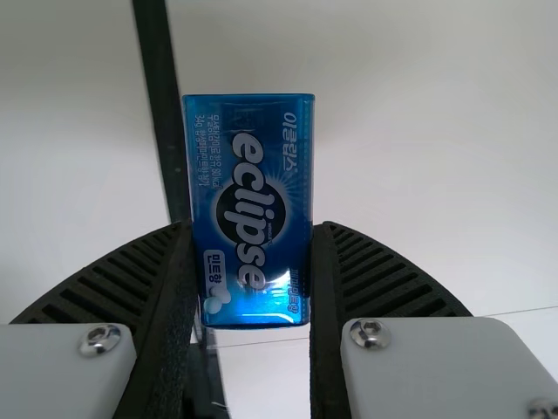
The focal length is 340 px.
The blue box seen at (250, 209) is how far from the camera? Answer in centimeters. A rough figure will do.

10cm

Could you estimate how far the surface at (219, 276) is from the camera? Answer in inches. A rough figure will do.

4in

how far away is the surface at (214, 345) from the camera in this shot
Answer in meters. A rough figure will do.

0.23m

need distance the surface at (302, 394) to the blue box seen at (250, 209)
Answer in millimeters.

197mm

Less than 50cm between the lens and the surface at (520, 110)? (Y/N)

Y

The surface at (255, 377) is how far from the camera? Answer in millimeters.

240mm

